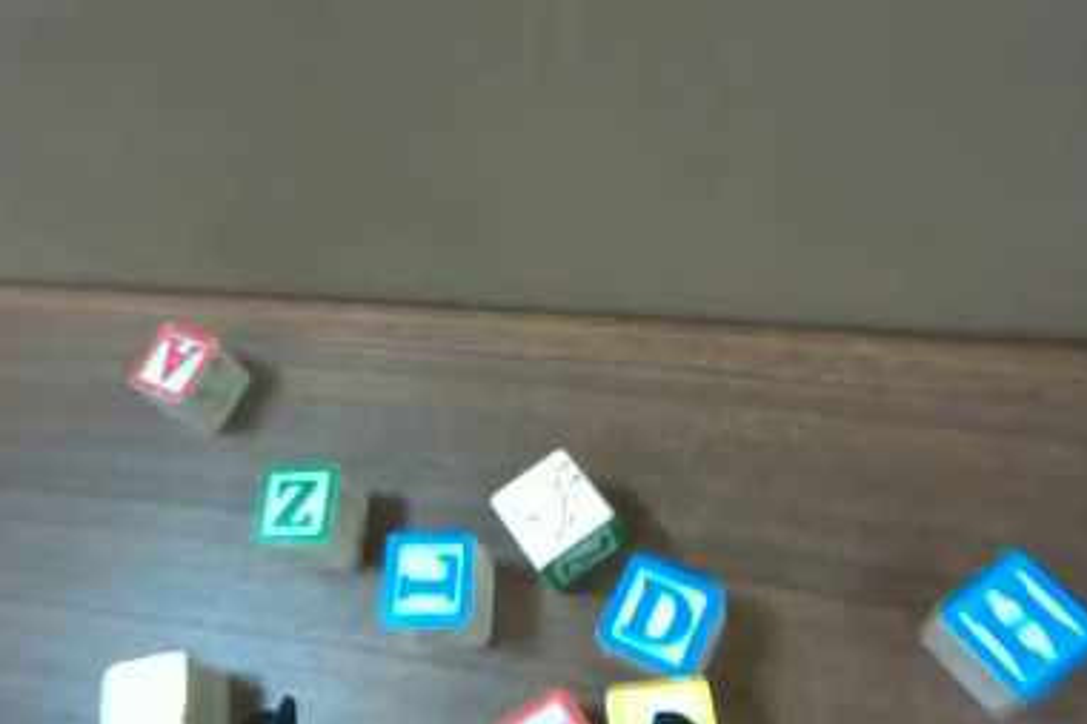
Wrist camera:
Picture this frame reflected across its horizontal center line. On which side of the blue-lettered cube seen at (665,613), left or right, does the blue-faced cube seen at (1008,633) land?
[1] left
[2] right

2

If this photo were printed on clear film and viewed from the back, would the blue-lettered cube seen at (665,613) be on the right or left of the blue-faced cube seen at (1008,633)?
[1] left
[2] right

2

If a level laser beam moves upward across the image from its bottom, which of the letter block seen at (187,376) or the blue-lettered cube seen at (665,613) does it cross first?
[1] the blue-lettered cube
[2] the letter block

1

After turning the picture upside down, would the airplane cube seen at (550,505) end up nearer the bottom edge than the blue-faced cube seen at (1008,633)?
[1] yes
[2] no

1

